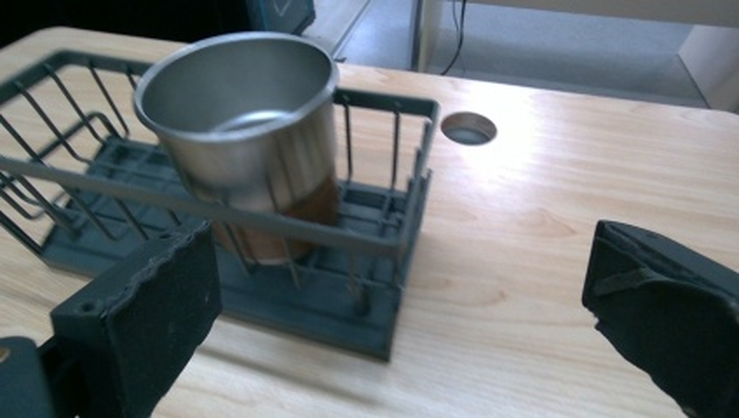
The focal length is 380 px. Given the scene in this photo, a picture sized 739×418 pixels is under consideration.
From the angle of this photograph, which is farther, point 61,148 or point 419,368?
point 61,148

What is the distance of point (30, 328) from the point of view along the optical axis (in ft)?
0.71

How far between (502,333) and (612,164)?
0.19 metres

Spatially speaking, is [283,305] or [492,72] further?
[492,72]

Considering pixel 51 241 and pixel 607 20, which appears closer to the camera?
pixel 51 241

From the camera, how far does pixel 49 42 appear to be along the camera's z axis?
46.1cm

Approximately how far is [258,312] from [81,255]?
4.85 inches

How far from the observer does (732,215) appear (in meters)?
0.27

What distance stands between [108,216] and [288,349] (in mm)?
147

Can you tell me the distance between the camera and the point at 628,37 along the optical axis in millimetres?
1870

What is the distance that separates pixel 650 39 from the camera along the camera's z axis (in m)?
1.85

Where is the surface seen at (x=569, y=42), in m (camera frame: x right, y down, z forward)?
(0.980, -0.813, 1.841)

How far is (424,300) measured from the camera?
0.23 metres

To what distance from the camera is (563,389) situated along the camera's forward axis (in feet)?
0.63

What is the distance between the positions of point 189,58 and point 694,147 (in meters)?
0.39

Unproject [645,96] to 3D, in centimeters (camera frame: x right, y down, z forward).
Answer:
(112.7, -45.6, 152.9)

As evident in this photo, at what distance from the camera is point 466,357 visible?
0.670 feet
